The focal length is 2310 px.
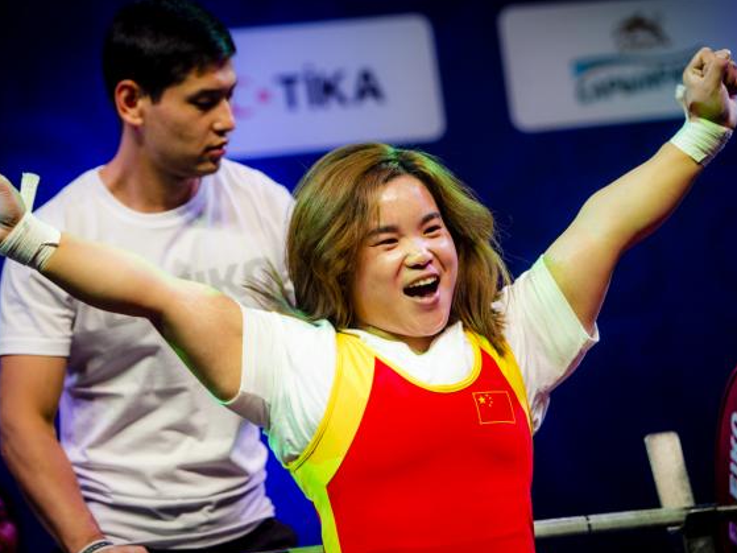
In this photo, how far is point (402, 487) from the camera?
3.93 m

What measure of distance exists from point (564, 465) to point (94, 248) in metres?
4.21

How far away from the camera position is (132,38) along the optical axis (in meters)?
5.47

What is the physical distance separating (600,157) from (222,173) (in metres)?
2.48

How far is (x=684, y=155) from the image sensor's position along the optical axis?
432cm

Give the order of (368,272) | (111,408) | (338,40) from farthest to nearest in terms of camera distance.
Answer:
(338,40) > (111,408) > (368,272)

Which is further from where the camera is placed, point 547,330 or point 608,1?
point 608,1

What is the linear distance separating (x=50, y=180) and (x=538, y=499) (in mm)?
2020

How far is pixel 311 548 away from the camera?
4488 mm

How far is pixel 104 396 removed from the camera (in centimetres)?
528

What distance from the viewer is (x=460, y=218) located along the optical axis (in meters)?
4.54

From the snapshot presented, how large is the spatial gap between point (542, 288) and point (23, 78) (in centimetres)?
318

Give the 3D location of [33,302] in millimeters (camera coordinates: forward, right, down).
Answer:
(5126, -742, 58)

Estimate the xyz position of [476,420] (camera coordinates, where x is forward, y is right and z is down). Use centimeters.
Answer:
(400, 19, 25)

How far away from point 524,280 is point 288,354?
23.1 inches

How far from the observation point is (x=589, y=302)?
4.29 m

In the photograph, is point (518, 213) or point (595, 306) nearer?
point (595, 306)

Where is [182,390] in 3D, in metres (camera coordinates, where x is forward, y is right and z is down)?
(5.26, -0.42, 0.26)

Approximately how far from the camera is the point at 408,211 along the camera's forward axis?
14.0 ft

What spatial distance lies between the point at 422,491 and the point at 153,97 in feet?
5.85

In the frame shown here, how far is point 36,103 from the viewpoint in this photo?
23.4 ft

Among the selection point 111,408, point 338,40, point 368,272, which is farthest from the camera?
point 338,40
